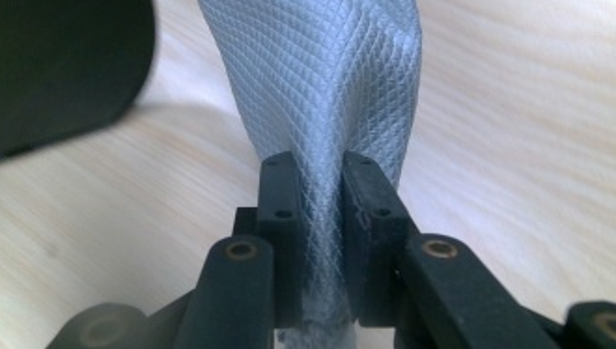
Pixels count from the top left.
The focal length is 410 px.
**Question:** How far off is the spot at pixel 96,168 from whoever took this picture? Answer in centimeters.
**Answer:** About 19 cm

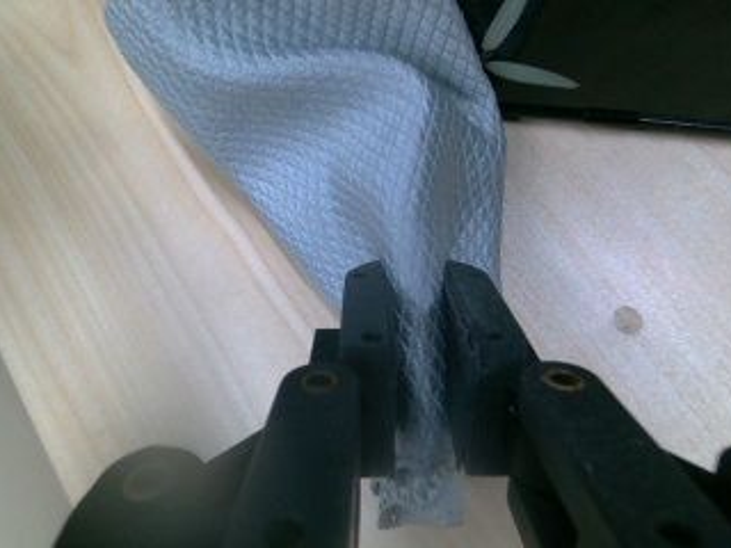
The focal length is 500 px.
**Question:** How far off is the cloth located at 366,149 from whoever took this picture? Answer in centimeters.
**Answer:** About 9 cm

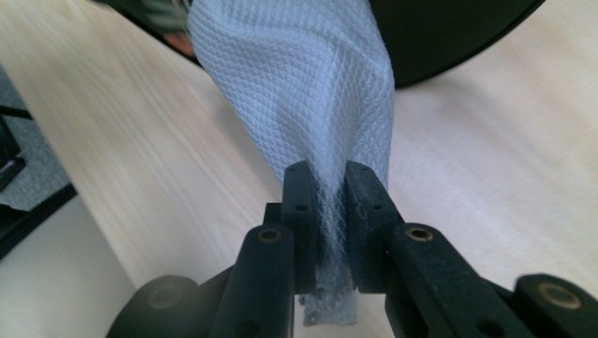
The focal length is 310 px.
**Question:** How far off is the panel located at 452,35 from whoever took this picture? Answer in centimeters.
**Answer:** About 18 cm

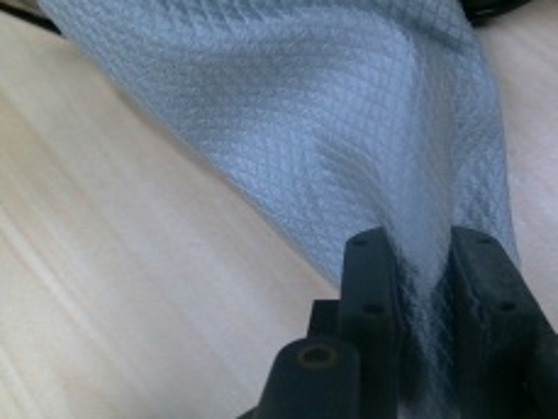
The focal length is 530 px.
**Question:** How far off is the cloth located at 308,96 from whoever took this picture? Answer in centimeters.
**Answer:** About 10 cm

